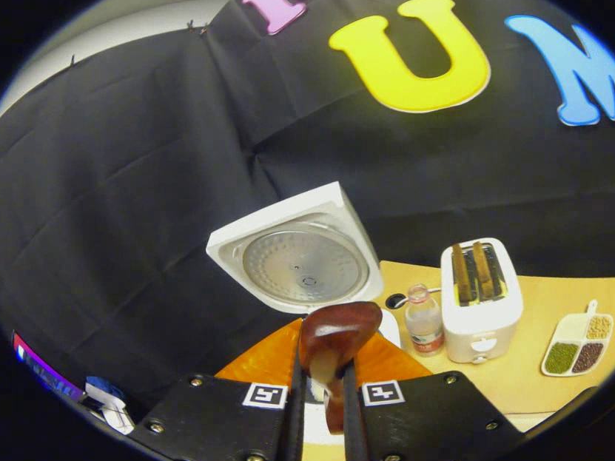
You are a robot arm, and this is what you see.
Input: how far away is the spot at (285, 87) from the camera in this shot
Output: around 535 millimeters
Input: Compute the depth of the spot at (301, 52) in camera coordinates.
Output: around 446 millimeters
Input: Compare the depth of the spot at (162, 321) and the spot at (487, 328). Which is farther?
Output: the spot at (162, 321)
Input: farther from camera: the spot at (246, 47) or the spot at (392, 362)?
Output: the spot at (246, 47)
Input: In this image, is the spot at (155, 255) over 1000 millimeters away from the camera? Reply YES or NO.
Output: NO
